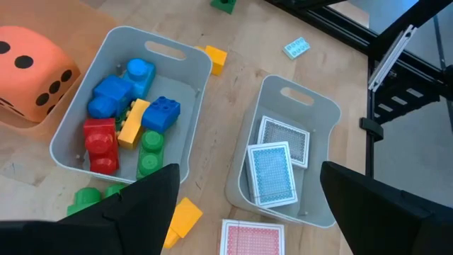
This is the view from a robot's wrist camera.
fingertip distance (the orange dotted die at (32, 71))	266 millimeters
fingertip offset to the yellow brick at (185, 217)	62 millimeters left / 138 millimeters down / 127 millimeters forward
the pink-backed card at (252, 237) lateral position vs fingertips	21 millimeters right
TCP vertical move in camera frame for the pink-backed card at (252, 237)	down
forward TCP travel left to the pink-backed card at (252, 237)	140 millimeters
